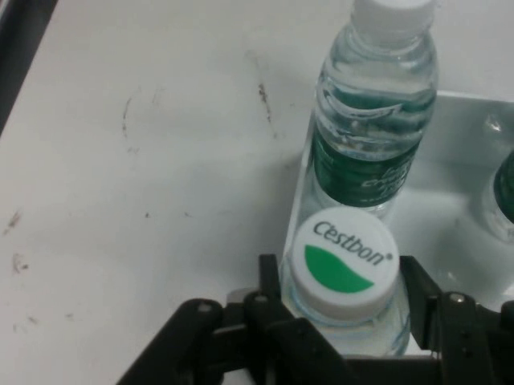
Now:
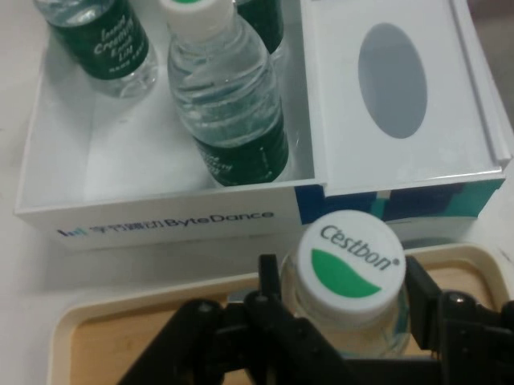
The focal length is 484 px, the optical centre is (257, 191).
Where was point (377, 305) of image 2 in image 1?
moved
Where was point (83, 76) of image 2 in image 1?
[315, 187]
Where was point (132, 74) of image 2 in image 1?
[381, 203]
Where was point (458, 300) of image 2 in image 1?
on the gripper
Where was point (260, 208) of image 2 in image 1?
out of view
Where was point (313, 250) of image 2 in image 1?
moved
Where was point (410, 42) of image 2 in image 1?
out of view
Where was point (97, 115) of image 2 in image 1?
hidden
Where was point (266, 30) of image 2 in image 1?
out of view
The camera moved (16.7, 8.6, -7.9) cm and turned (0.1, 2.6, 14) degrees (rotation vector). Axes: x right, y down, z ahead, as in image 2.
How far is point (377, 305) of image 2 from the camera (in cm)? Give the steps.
In image 1: it moved, so can't triangulate
Depth by eye ≈ 14.3 cm
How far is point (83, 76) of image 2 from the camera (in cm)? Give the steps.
In image 1: (315, 187)
Lens distortion: small
Corrected for the turn = (315, 187) rotated by (-0.1, -2.6, -14) degrees = (290, 177)
Shift in x = 290 - 83 = 207 px
Pixels from centre = 290 - 257 = 33 px
Depth = (focal length * move right - pixels from centre * move ahead) / shift = (484 * 16.7 - 33 * (-7.9)) / 207 = (8082.8 - (-260.7)) / 207 = 8343.5 / 207 = 40.3 cm
